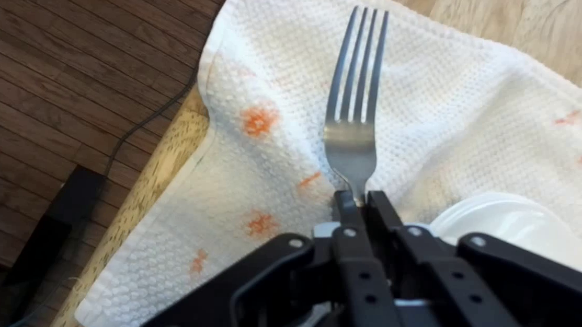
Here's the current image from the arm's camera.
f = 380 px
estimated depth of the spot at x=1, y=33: 108cm.
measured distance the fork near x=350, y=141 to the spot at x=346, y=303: 14cm.
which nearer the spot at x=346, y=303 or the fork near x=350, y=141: The spot at x=346, y=303.
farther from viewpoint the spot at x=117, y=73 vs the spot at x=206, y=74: The spot at x=117, y=73.
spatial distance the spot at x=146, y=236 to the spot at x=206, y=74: 9cm.
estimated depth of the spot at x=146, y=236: 20cm.
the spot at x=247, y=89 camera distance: 22cm.
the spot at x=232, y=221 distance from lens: 21cm.
